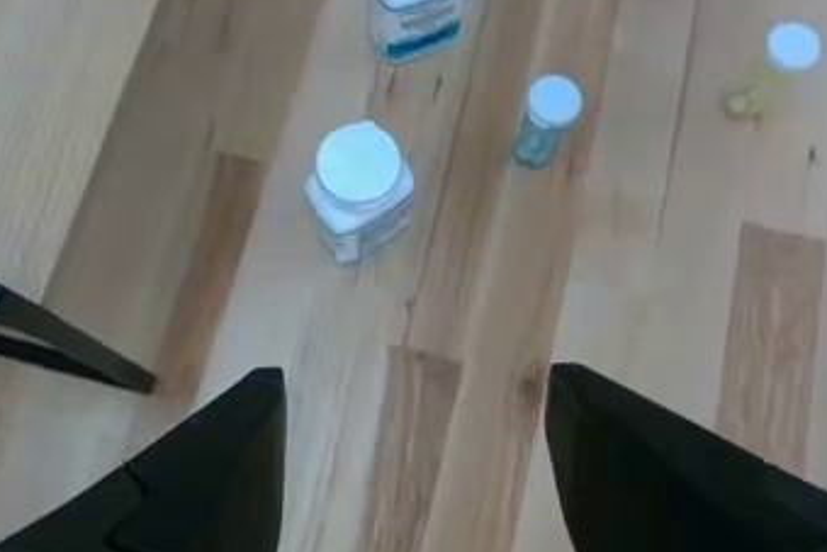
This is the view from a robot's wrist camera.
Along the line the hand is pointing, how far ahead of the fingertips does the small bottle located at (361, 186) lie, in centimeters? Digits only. 25.4
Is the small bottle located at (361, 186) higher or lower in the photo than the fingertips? higher
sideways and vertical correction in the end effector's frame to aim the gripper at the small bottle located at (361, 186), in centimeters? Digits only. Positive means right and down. -0.3, 3.3
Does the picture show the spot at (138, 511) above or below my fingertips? below
